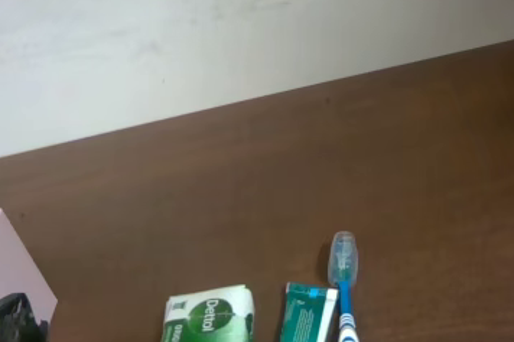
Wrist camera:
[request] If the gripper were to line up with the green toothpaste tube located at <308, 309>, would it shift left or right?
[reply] Right, I think.
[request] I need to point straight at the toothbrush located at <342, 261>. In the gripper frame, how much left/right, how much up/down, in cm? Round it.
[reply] Move the gripper 5 centimeters to the right and 13 centimeters down.
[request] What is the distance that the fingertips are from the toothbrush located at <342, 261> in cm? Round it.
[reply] I'd put it at 23 centimeters.
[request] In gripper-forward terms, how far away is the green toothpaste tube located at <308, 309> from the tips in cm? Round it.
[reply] 15 centimeters along the approach axis.
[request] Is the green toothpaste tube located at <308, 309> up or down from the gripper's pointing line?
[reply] Move down.
